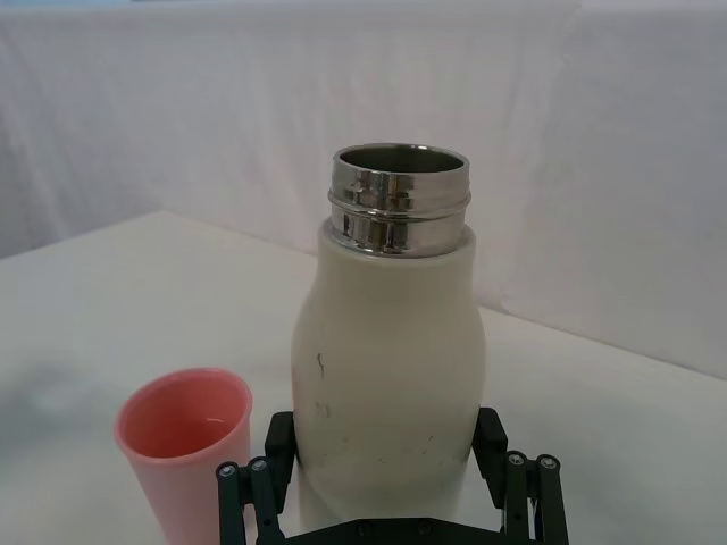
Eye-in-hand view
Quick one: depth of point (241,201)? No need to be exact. 62 centimeters
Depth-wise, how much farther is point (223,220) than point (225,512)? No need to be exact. 53 centimeters
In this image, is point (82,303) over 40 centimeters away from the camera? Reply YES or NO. YES
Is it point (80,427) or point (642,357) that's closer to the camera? point (80,427)
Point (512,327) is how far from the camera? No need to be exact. 46 centimeters
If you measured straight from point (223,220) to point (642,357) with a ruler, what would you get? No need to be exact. 56 centimeters
